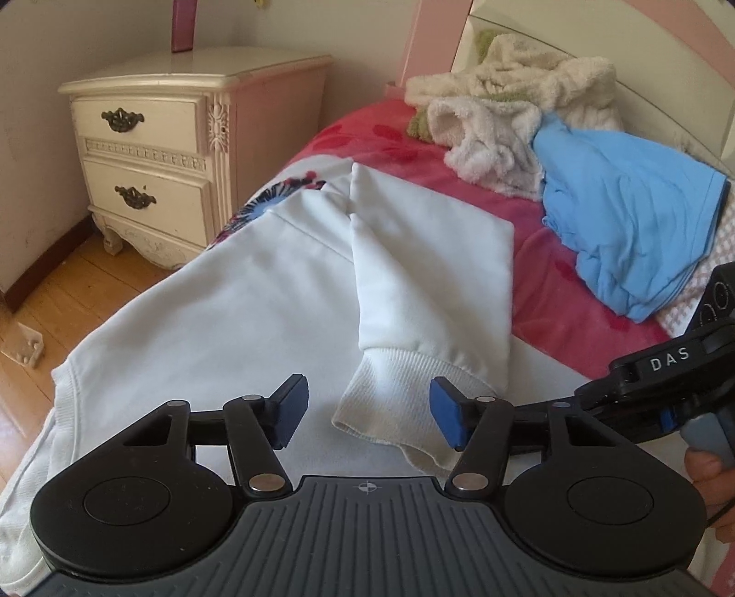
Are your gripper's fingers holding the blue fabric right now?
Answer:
No, they are not
Estimate depth: the cream nightstand @ x=152, y=152. Answer in cm.
Answer:
51.2
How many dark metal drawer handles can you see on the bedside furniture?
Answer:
Two
Not the pixel distance, the real one: how far is the ribbed cuff @ x=391, y=404 from the cream nightstand @ x=152, y=152? Answer in cm.
Answer:
63.9
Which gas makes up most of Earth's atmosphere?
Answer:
Nitrogen
How much is the distance from the blue garment @ x=634, y=221 to the white sweatshirt @ x=207, y=299? Answer in cm.
Answer:
40.0
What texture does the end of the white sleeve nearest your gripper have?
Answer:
It has a ribbed knit texture with fine parallel lines.
